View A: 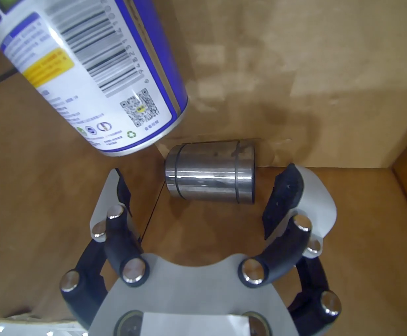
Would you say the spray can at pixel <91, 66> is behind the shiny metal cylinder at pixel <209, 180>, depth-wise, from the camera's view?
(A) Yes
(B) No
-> B
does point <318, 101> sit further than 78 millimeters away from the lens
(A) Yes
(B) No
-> A
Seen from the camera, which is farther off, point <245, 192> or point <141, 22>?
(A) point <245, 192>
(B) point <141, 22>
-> A
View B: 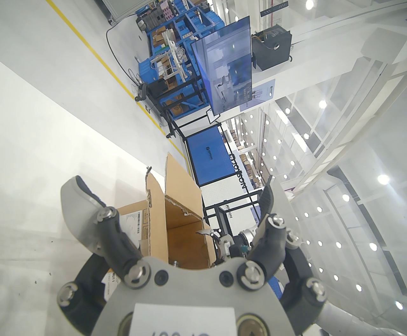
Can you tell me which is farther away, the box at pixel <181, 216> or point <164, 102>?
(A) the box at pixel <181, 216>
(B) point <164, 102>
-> B
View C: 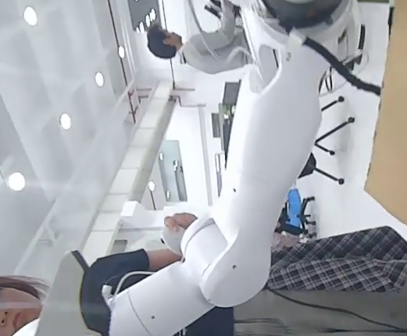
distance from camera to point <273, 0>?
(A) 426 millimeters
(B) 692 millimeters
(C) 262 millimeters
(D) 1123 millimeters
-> C
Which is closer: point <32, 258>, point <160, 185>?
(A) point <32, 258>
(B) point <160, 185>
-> A
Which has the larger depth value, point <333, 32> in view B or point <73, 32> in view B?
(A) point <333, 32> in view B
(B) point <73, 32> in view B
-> A
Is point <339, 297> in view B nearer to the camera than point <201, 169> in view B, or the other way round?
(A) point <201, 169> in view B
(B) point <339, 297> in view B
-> A
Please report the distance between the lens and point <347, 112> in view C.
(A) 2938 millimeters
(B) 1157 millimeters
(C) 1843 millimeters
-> A
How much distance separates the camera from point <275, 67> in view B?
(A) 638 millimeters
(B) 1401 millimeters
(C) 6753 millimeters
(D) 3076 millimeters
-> D
